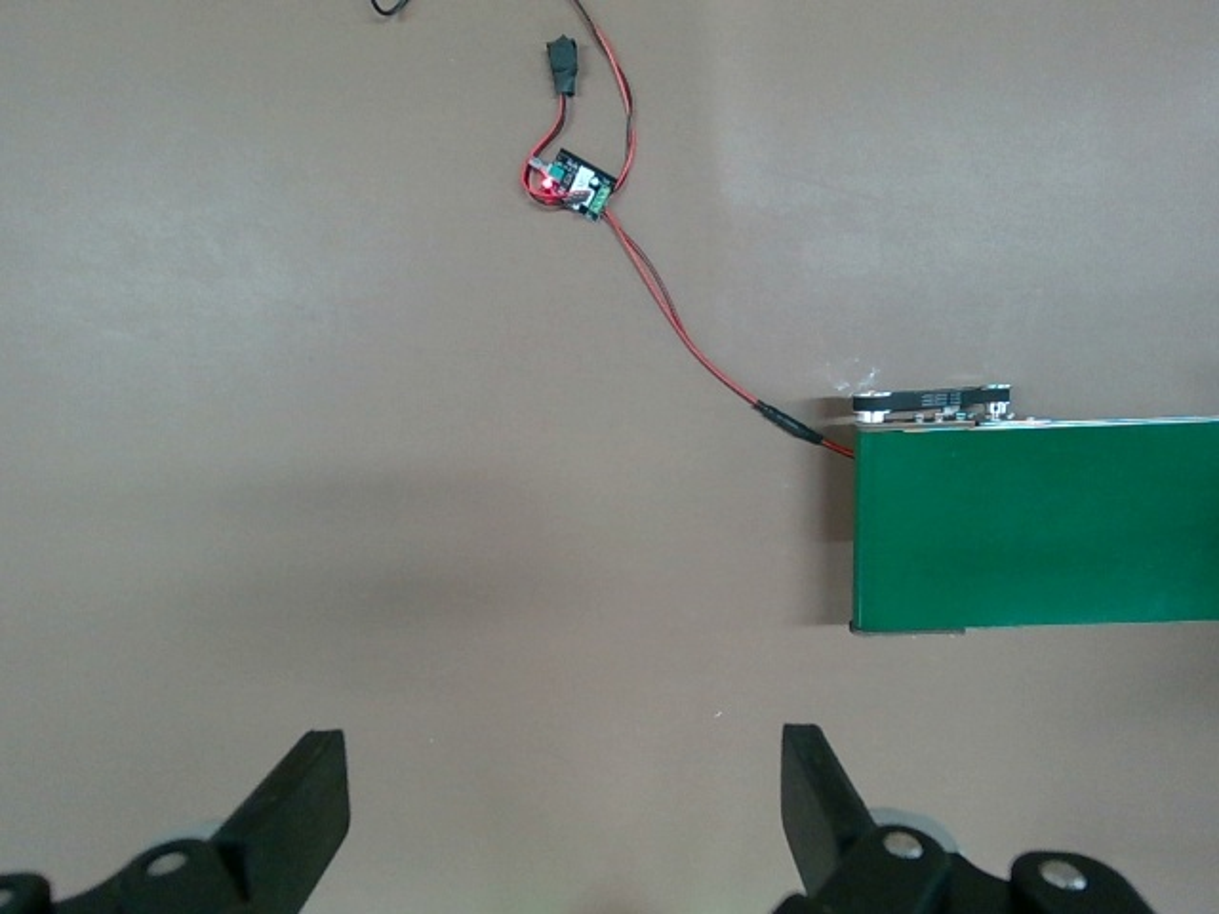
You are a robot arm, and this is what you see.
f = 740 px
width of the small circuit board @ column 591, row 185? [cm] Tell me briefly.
The real-world width of the small circuit board @ column 591, row 185 is close to 4.8 centimetres.

